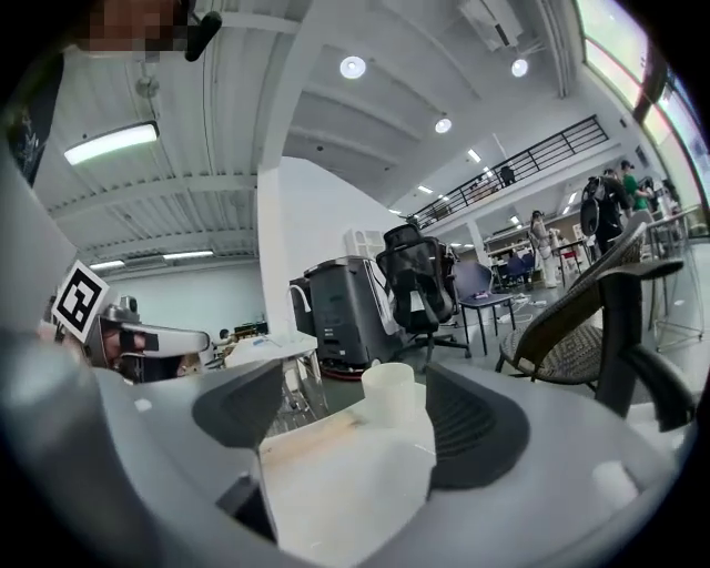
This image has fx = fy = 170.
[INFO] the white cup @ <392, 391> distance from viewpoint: 22 cm
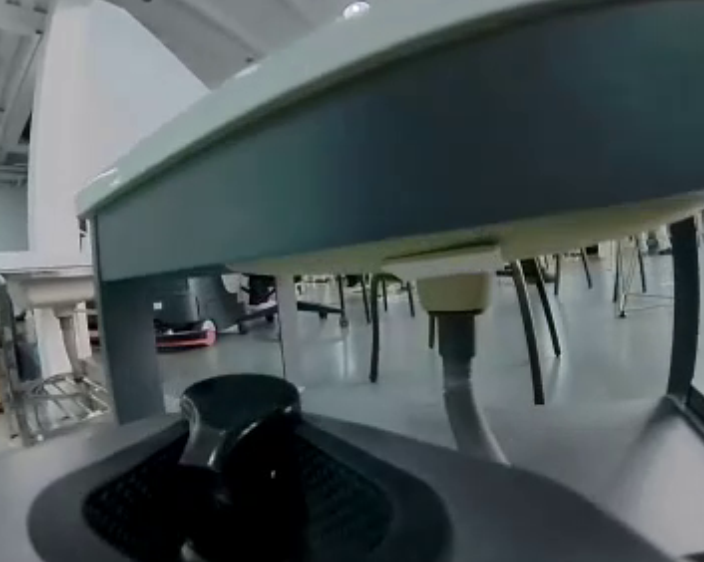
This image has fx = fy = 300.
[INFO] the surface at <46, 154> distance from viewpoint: 93 cm
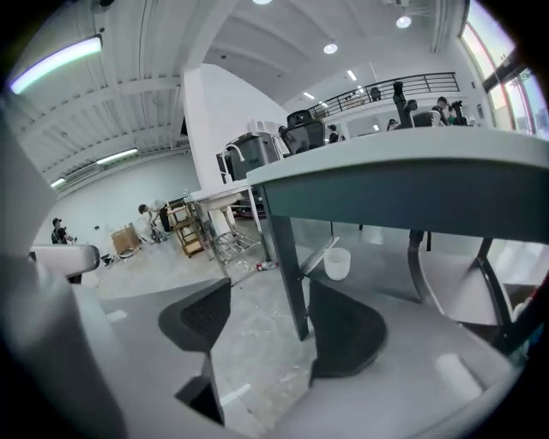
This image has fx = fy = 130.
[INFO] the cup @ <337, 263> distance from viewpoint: 33 cm
